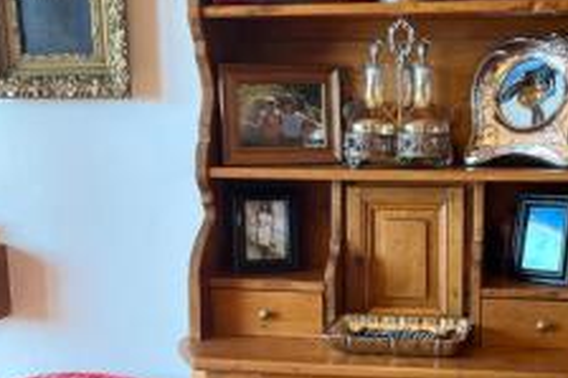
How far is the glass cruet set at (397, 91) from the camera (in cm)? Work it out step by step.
Opposite edges: (400, 17), (399, 165)
True span ≈ 29.5 cm
Apparent span = sqrt((400 - 399)^2 + (165 - 17)^2) = 148 px
Focal length ≈ 940 px
Distance from the camera = focal length * true span / apparent span = 940 * 29.5 / 148 = 187.4 cm
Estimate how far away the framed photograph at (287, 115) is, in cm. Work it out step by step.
Opposite edges: (220, 115), (340, 115)
True span ≈ 24.2 cm
Apparent span = 340 - 220 = 120 px
Distance from the camera = focal length * true span / apparent span = 940 * 24.2 / 120 = 189.6 cm
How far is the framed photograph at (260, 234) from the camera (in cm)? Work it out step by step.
Opposite edges: (263, 186), (263, 272)
True span ≈ 17.9 cm
Apparent span = 272 - 186 = 86 px
Distance from the camera = focal length * true span / apparent span = 940 * 17.9 / 86 = 195.7 cm
